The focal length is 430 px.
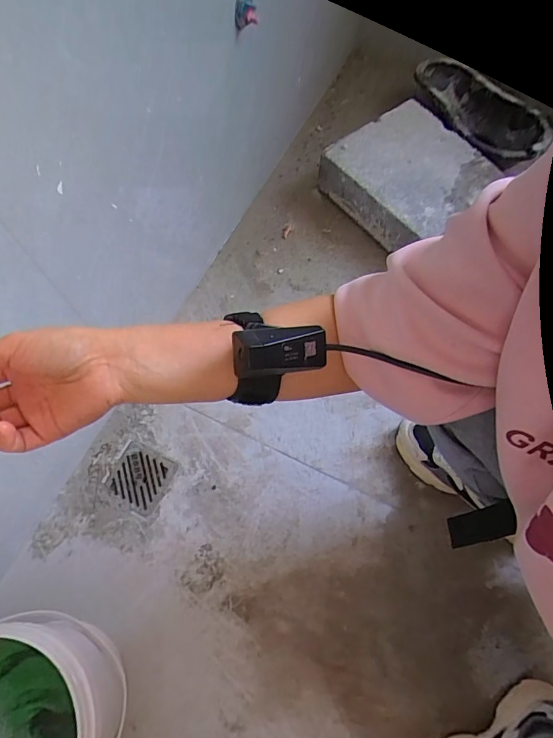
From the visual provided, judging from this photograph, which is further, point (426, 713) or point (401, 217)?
point (401, 217)

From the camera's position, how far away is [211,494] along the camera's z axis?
0.70 meters

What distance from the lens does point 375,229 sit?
34.61 inches

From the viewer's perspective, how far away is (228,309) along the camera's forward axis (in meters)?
0.85

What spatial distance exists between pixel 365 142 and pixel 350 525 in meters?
0.74

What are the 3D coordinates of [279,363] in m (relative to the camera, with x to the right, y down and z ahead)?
(0.002, -0.004, 0.299)

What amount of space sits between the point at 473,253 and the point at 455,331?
0.167 feet

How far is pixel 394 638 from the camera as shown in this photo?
63.1cm

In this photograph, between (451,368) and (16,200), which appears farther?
(16,200)

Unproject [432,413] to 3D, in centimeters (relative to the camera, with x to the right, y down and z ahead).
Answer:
(12.3, 3.5, 33.7)

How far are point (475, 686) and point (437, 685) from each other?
2.08 inches

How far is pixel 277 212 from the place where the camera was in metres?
0.95

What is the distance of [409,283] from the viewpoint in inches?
12.27

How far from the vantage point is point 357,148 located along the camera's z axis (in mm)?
866

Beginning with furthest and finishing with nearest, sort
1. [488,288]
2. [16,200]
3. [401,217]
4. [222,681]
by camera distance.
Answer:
1. [401,217]
2. [222,681]
3. [16,200]
4. [488,288]

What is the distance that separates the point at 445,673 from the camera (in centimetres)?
61.3

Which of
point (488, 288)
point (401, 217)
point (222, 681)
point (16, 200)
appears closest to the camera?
point (488, 288)

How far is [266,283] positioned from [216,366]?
1.887 ft

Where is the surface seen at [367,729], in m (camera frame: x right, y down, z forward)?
(0.126, 0.496, 0.588)

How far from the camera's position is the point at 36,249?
0.45 m

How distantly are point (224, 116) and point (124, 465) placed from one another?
0.73 metres

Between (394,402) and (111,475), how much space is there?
0.54 metres

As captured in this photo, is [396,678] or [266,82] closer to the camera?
[396,678]
